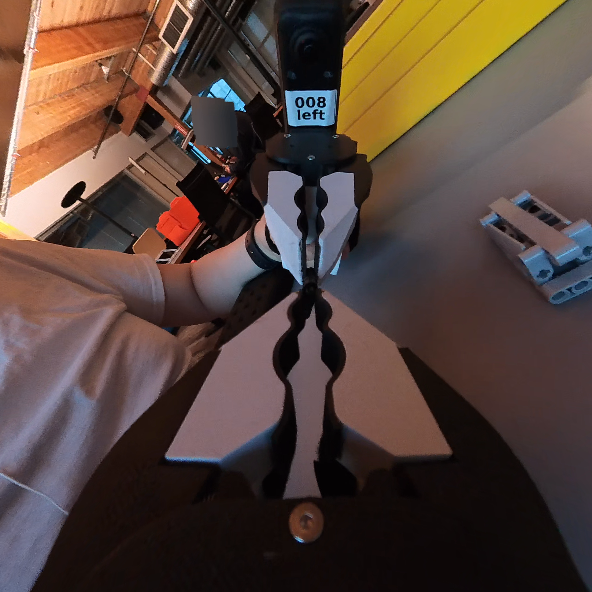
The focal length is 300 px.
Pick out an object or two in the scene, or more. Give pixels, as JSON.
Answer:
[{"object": "pin", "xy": [309, 287]}]

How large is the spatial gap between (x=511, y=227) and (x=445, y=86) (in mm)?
267

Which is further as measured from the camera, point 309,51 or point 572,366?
point 309,51

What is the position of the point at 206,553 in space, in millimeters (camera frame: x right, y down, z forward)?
(-14, 41, 45)

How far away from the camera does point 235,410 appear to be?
0.074 m

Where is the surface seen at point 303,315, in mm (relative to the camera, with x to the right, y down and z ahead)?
(4, 9, 132)

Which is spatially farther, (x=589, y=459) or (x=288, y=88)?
(x=288, y=88)

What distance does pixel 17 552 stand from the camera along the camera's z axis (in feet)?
0.658

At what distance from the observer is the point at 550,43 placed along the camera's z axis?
0.247 m

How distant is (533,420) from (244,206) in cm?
306.7

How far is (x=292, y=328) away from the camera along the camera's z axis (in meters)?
0.105

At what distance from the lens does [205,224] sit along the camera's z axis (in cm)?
269.4

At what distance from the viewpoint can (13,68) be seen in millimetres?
2661

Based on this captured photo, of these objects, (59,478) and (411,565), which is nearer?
(411,565)

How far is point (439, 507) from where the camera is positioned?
2.02 inches

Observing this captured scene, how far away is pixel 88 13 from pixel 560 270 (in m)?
6.913

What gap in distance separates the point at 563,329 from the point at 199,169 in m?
2.697

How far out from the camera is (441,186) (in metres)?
0.239
